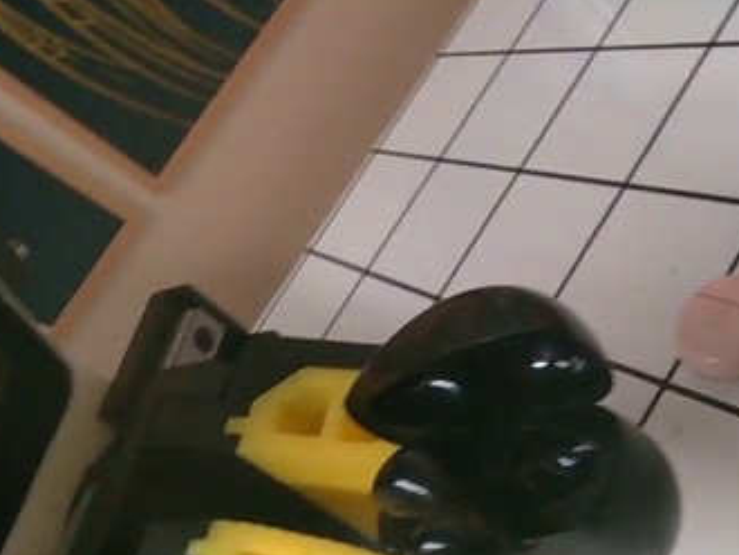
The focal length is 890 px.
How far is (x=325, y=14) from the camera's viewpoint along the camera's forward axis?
80.1 centimetres

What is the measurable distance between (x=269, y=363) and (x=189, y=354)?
0.033m

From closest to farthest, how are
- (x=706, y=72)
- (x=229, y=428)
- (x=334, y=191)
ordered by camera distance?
1. (x=229, y=428)
2. (x=706, y=72)
3. (x=334, y=191)

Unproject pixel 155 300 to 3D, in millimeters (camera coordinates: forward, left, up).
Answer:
(210, 48, -6)

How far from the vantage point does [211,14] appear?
75.9cm

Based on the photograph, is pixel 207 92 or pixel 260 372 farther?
pixel 207 92

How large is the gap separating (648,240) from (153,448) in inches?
13.37

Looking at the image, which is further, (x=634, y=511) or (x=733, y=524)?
(x=733, y=524)

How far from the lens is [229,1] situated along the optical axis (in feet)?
2.506

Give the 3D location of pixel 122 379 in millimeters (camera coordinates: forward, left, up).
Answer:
(195, 52, -22)

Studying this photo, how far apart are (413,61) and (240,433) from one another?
2.351ft

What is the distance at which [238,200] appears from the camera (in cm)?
79.0

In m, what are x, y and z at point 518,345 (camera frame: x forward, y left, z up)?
(0.124, -0.021, -0.010)

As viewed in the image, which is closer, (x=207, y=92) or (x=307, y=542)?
(x=307, y=542)

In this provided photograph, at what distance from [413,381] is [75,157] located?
650mm

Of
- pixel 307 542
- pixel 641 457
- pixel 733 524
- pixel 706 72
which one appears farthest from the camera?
pixel 706 72

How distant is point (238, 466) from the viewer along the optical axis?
166 millimetres

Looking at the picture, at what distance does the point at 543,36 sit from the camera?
651mm

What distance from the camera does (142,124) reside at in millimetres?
749

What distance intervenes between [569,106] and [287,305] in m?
0.275

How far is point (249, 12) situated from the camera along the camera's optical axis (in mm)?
772

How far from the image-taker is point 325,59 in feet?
2.645

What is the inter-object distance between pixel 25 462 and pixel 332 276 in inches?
21.06
